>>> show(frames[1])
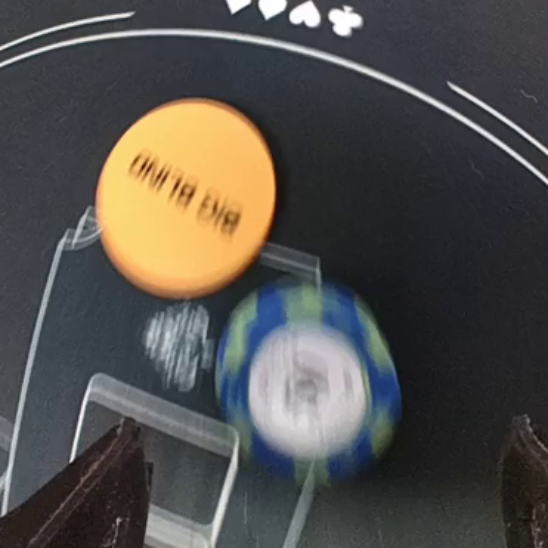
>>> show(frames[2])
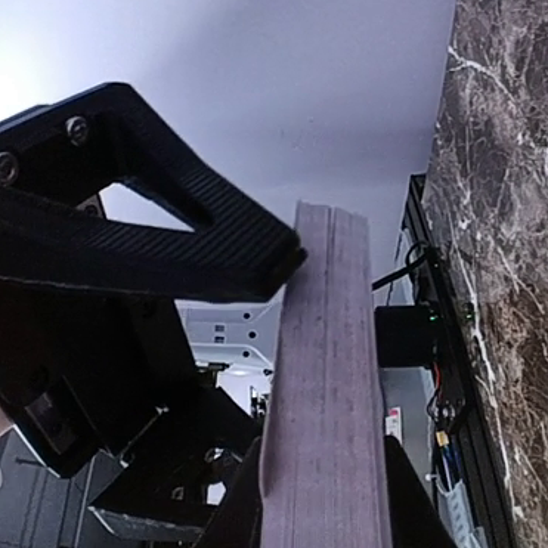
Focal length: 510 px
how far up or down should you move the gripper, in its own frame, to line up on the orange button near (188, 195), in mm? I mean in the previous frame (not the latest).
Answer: 32 mm up.
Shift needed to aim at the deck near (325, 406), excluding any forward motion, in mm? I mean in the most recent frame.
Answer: 0 mm right, 31 mm up.
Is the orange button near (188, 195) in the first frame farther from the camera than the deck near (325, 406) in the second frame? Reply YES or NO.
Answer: YES.
